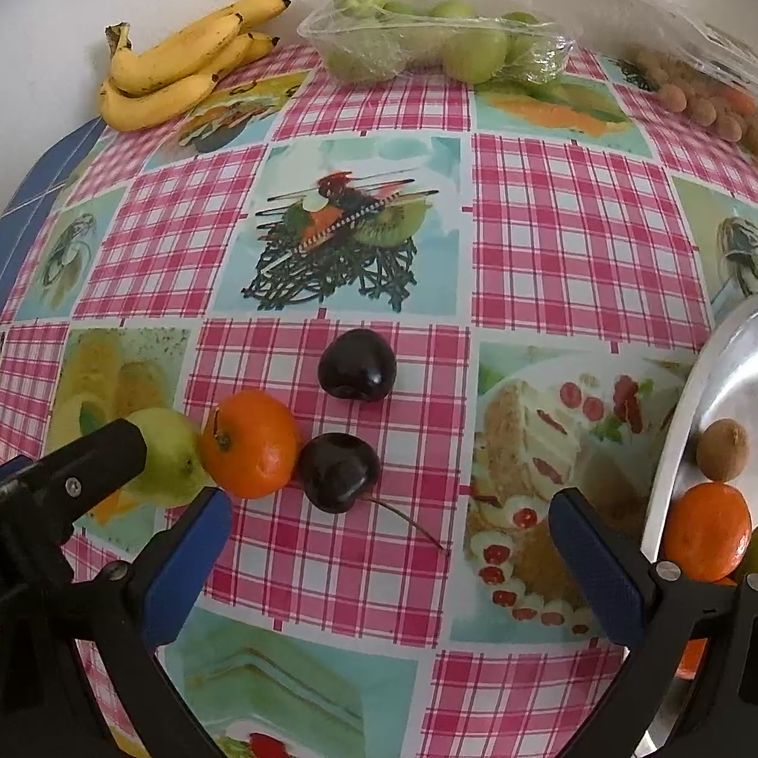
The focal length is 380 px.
Imagine a barrier running down the left edge of the frame. Which would be nearer to it sideways, the green fruit at pixel <473, 68> or the small dark fruit at pixel <357, 367>? Format: JSON
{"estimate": "the small dark fruit"}

Turn this photo 90° to the right: does the green fruit at pixel <473, 68> end up above or below the small dark fruit at pixel <357, 367>? Format: JSON
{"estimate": "below"}

